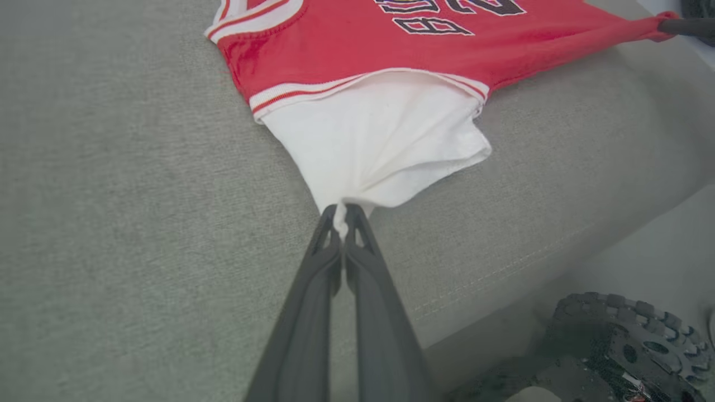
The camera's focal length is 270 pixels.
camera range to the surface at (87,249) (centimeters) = 14
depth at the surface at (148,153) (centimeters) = 16
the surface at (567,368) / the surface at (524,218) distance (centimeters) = 35
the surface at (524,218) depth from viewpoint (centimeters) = 21
